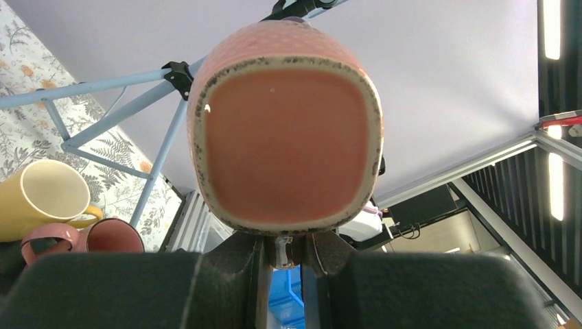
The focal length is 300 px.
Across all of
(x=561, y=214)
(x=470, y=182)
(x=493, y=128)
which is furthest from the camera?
(x=470, y=182)

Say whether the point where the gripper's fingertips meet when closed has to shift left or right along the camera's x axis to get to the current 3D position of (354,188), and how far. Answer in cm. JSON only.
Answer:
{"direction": "right", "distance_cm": 2.0}

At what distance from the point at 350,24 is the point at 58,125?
0.59 meters

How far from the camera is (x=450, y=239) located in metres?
3.93

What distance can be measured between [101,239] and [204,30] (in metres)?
0.47

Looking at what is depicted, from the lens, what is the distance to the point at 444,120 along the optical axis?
2.596 feet

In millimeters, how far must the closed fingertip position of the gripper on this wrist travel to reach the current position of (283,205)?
62

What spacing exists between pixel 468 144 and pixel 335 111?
2.963ft

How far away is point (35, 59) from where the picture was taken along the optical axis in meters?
0.54

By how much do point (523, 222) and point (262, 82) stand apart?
163.75 inches

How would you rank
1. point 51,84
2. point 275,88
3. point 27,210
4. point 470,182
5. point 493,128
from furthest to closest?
1. point 470,182
2. point 493,128
3. point 51,84
4. point 27,210
5. point 275,88

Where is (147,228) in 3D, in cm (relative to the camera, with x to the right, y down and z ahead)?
(-30.4, 12.8, 61.4)

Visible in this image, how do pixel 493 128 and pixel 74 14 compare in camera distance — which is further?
pixel 493 128

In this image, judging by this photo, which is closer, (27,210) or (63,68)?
(27,210)

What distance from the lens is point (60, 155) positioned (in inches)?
19.76

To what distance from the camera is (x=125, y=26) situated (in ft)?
2.06

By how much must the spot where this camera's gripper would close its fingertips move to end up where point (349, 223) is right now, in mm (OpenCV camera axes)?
(91, 69, 309)

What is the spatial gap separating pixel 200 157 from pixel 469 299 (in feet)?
0.22

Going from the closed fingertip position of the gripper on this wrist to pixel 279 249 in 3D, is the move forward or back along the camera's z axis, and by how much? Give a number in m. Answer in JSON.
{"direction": "back", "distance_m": 0.046}

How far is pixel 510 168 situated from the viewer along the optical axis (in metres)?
3.39

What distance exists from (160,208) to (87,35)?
40.6 cm

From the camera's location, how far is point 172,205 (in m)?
0.73

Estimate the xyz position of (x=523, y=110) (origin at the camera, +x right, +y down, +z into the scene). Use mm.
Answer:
(628, -157, 794)

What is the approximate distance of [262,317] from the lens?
77 millimetres

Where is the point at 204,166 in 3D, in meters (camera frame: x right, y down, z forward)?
(-0.024, 0.000, 0.079)

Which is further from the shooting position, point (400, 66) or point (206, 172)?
point (400, 66)

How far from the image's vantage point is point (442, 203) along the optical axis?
3.422ft
